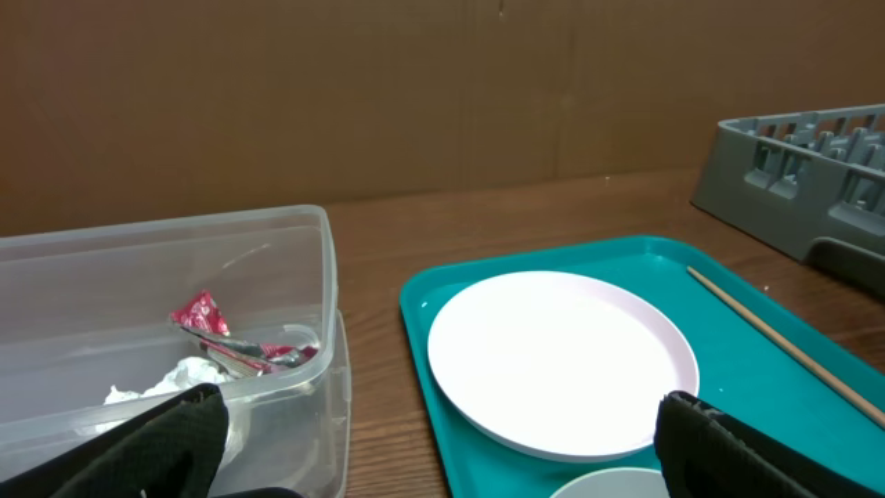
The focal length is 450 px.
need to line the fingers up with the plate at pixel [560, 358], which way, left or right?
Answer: right
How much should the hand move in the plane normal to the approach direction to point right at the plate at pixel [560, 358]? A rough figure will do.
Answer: 9 cm right, 15 cm down
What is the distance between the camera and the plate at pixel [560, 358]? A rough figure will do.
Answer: around 34 cm
